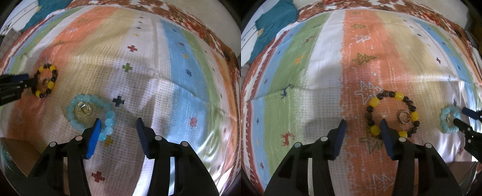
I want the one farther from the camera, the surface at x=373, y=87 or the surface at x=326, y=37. The surface at x=326, y=37
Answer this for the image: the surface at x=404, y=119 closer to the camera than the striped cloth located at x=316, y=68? Yes
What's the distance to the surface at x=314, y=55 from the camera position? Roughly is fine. 154 mm
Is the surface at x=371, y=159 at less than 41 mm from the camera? No
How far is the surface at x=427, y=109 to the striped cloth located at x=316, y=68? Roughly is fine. 201 mm
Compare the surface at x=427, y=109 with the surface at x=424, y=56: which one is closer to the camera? The surface at x=427, y=109
